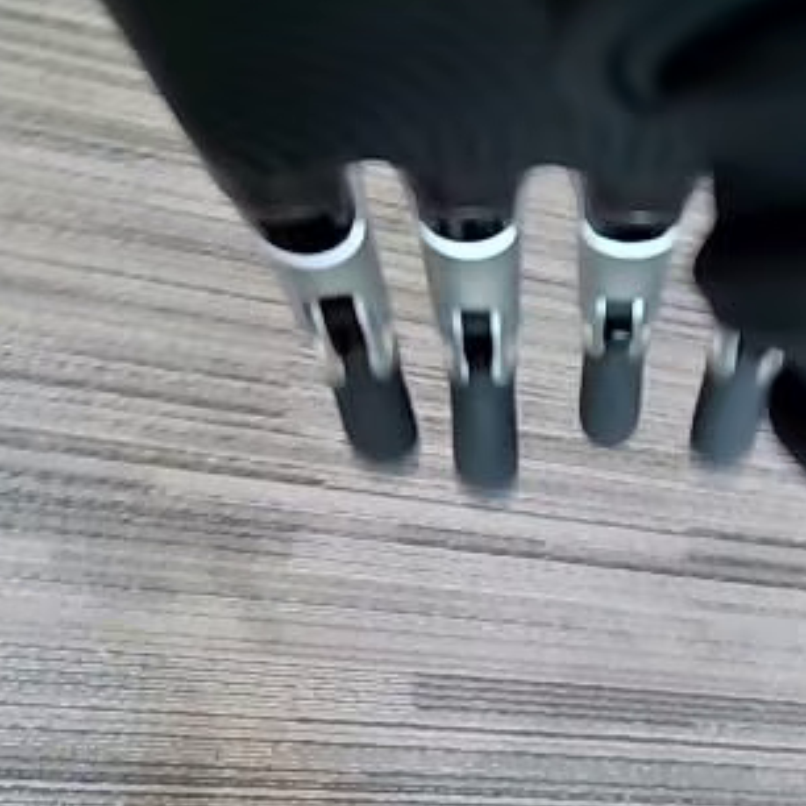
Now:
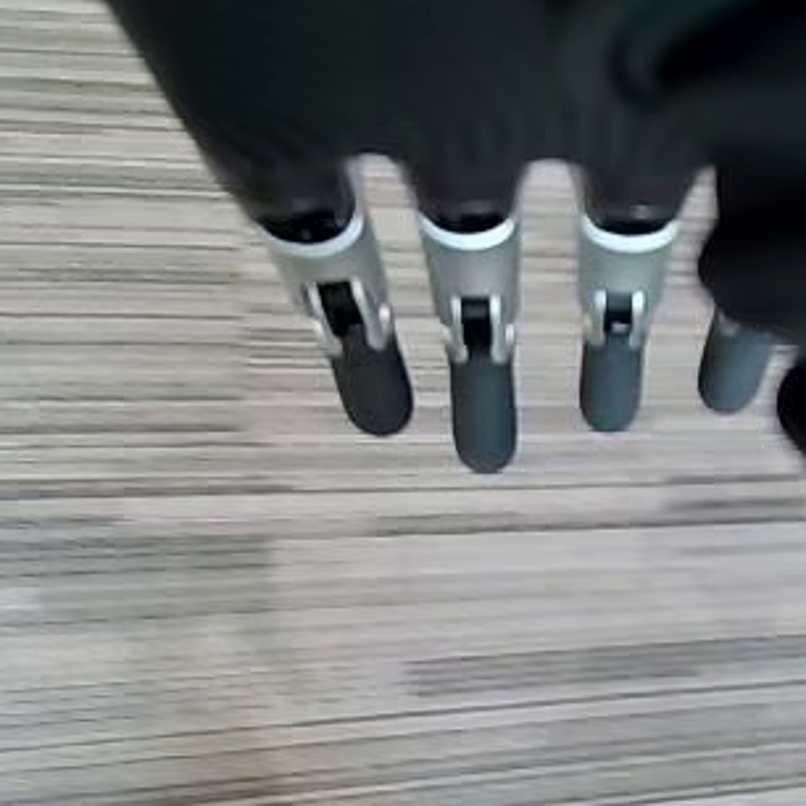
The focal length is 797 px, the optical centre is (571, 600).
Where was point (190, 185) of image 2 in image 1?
hidden
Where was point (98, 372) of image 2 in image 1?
[150, 337]
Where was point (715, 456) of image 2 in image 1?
[735, 515]
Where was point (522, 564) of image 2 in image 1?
[542, 591]
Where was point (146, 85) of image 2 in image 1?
hidden
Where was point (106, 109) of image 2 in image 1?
hidden
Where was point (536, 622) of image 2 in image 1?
[546, 651]
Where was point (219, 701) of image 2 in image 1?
[221, 685]
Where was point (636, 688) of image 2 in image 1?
[635, 732]
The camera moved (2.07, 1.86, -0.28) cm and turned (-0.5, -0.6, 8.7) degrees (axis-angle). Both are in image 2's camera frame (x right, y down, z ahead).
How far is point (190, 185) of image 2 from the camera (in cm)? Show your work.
Same point in image 1: hidden, so can't triangulate
Depth by eye ≈ 62.4 cm
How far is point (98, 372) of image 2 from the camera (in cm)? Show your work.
Same point in image 1: (150, 337)
Lens distortion: small
Without the rotation = (150, 337) rotated by (0.5, 0.6, -8.7) degrees = (124, 397)
Parallax in x = 124 − 98 = 26 px
Pixels from centre = 124 − 571 = -447 px
Depth = (focal length × move right − pixels from centre × move ahead) ÷ parallax = (797 × 2.07 − (-447) × (-0.28)) ÷ 26 = (1649.79 − 125.16) ÷ 26 = 1524.63 ÷ 26 = 58.6 cm
